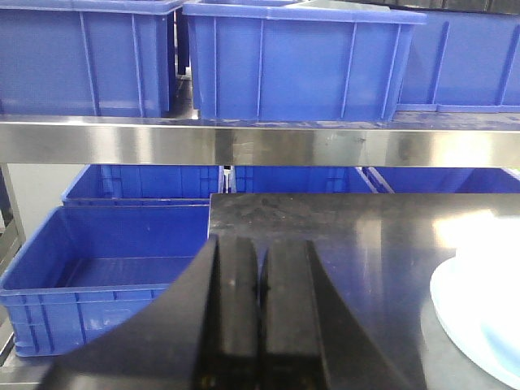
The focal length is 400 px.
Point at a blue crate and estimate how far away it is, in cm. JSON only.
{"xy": [271, 61], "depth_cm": 59.6}
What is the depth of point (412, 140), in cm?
58.7
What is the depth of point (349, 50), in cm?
59.9
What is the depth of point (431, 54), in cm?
70.8
